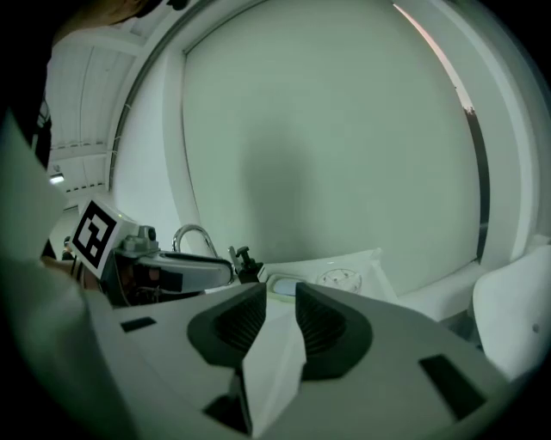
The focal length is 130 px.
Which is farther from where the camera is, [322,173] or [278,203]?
[278,203]

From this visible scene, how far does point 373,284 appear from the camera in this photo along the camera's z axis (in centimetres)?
25.9

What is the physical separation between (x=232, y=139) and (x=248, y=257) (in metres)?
0.51

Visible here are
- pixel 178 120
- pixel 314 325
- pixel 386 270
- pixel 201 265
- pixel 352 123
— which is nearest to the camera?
pixel 314 325

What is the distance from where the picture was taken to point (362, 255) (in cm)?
32.6

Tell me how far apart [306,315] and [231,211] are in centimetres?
59.5

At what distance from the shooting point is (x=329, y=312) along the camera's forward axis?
6.2 centimetres

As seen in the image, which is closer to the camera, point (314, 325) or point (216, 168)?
point (314, 325)

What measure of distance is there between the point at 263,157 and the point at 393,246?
63.5 cm

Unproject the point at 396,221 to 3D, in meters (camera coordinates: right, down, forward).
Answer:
(0.443, 0.012, 0.390)

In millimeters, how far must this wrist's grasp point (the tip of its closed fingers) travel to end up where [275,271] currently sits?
323

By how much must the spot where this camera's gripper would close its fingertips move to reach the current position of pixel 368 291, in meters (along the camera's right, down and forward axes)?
(0.227, 0.128, 0.148)

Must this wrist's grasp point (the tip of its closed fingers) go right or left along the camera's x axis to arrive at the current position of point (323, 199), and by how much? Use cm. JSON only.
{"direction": "right", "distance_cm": 16.9}

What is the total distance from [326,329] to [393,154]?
54.4 centimetres

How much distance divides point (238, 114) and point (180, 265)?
0.65 m

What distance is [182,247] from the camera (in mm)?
614

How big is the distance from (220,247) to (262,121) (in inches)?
26.40

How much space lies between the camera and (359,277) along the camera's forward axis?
227mm

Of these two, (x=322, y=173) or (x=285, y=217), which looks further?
(x=285, y=217)

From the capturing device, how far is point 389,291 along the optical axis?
20.5 centimetres

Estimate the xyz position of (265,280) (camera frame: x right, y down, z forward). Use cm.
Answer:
(-4.2, 19.8, 38.4)

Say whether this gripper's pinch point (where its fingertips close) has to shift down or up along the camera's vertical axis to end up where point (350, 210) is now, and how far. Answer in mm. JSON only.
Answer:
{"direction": "up", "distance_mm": 79}

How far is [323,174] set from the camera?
0.43 m

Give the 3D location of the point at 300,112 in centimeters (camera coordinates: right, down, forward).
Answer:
(7.9, -39.9, 40.4)

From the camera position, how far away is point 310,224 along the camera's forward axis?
0.50 meters

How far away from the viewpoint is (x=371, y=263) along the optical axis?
1.008ft

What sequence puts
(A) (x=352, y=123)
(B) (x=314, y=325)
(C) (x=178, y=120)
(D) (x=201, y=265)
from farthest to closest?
(C) (x=178, y=120), (A) (x=352, y=123), (D) (x=201, y=265), (B) (x=314, y=325)
